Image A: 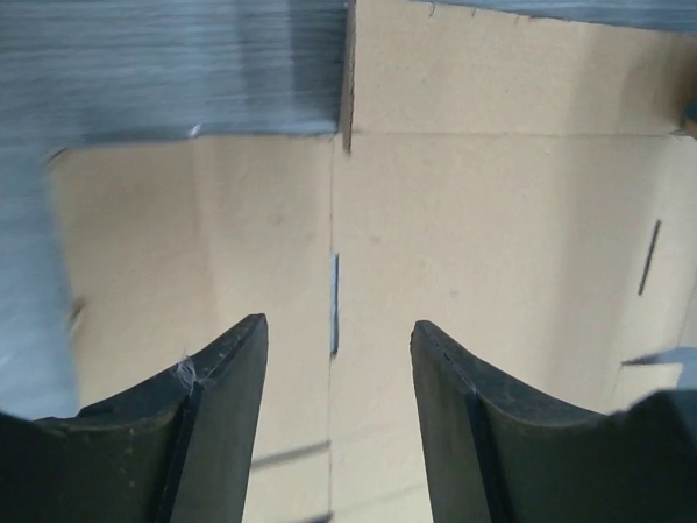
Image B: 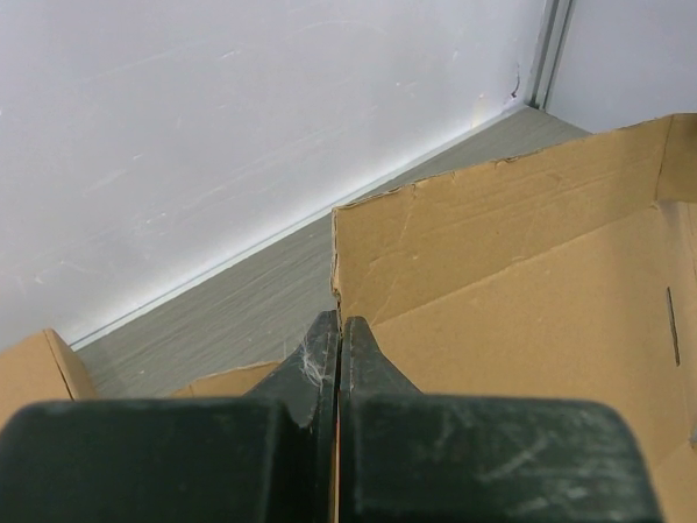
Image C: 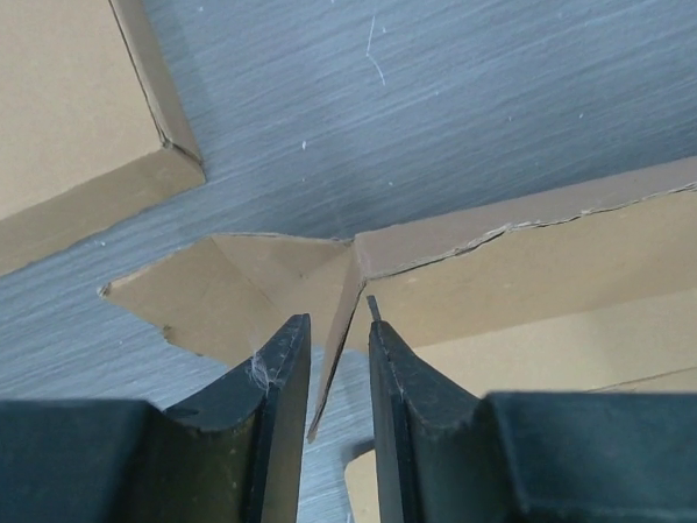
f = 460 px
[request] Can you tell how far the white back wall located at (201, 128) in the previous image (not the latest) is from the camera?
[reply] 455 mm
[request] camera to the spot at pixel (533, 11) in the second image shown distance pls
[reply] 665 mm
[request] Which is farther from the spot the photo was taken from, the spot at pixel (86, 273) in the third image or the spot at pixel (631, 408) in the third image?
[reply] The spot at pixel (86, 273) in the third image
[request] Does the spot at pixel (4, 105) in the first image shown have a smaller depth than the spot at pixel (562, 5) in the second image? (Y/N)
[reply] Y
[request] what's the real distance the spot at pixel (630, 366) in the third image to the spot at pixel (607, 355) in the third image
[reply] 18 mm
